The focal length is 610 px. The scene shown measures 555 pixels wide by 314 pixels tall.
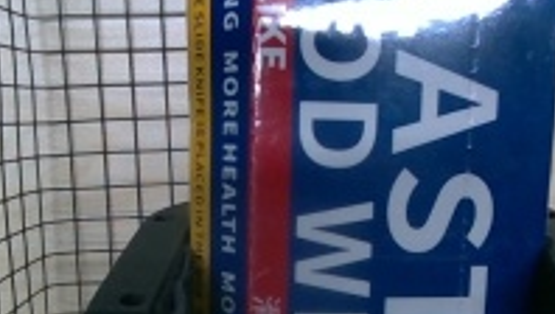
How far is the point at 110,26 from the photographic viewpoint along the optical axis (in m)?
0.240

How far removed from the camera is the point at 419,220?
7.2cm

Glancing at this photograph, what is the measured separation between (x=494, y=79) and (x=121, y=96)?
0.622 ft

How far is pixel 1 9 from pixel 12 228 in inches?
3.32

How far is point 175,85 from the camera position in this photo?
241 millimetres

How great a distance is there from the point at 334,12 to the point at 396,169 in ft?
0.064

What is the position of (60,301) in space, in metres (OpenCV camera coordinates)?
(-0.088, 0.059, 0.244)

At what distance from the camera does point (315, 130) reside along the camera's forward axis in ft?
0.234

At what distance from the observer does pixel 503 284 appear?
74 mm

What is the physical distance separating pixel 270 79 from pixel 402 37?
0.053 ft

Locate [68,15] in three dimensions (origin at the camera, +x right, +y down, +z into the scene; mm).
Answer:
(-80, -54, 239)

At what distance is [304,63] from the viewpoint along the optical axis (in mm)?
71

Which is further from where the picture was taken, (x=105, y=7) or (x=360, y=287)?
(x=105, y=7)

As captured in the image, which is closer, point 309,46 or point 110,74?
point 309,46

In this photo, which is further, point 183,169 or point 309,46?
point 183,169

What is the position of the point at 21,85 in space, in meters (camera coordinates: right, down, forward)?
(-0.098, -0.027, 0.238)

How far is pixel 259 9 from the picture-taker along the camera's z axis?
0.235ft

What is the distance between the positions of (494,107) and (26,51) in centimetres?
20.8

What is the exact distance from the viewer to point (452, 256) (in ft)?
0.239

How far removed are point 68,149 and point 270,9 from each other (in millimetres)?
189

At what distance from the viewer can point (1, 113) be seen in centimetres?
22.3
